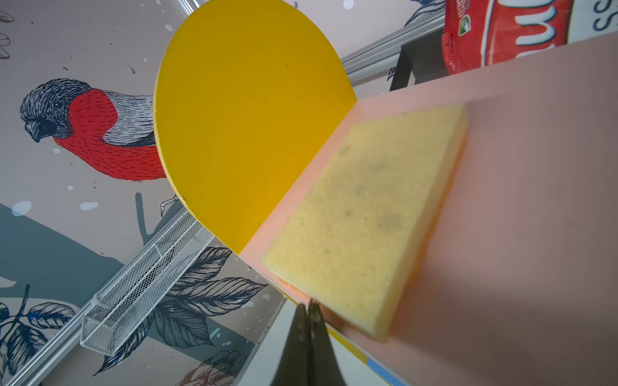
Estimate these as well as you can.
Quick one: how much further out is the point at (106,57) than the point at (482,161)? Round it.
Along the optical axis, the point at (106,57) lies beyond the point at (482,161) by 0.30 meters.
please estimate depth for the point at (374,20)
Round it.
Along the camera's viewing axis, the point at (374,20) is 0.34 meters out.
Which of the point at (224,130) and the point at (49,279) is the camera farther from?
Out of the point at (224,130) and the point at (49,279), the one further from the camera is the point at (49,279).
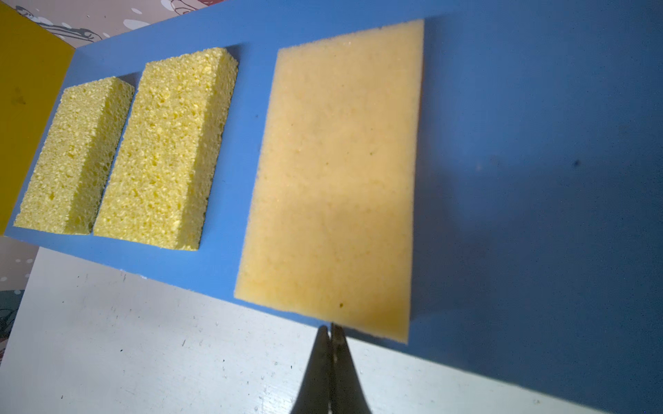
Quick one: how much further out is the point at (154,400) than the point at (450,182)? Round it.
Along the optical axis, the point at (154,400) lies beyond the point at (450,182) by 0.20 meters.
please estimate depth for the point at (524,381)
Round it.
Along the camera's viewing axis, the point at (524,381) is 0.08 meters out.
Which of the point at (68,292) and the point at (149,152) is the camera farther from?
Out of the point at (68,292) and the point at (149,152), the one further from the camera is the point at (68,292).
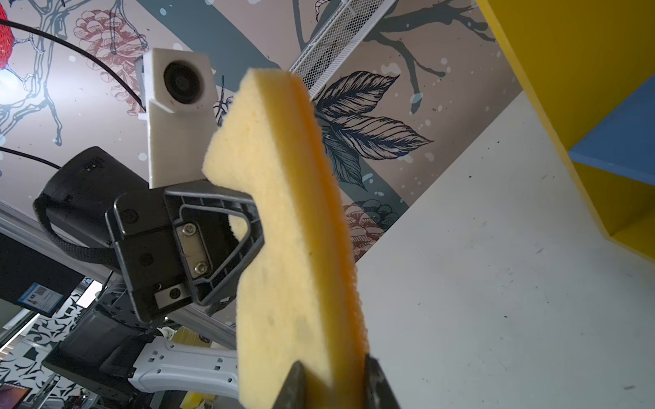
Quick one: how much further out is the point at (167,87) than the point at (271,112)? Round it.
Along the optical axis, the point at (167,87) lies beyond the point at (271,112) by 0.07 meters.
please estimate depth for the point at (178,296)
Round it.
Along the camera's viewing axis, the point at (178,296) is 0.17 meters out.
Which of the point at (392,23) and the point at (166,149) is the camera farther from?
Out of the point at (392,23) and the point at (166,149), the one further from the camera is the point at (392,23).
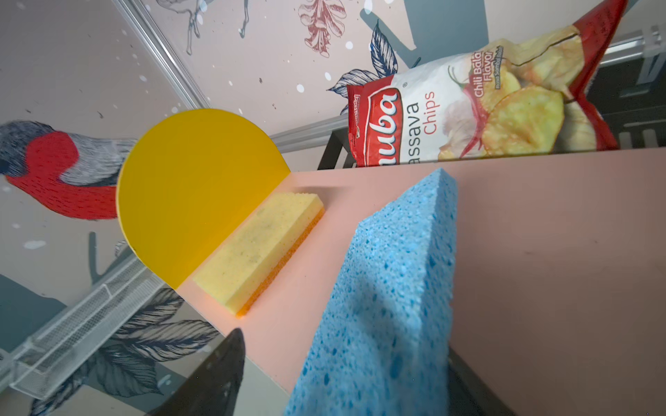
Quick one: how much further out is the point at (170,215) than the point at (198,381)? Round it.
Along the optical axis, the point at (170,215) lies beyond the point at (198,381) by 0.17 meters.
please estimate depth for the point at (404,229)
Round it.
Along the camera's viewing axis, the point at (404,229) is 0.12 meters out.
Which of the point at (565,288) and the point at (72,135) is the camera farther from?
Out of the point at (565,288) and the point at (72,135), the one further from the camera is the point at (72,135).
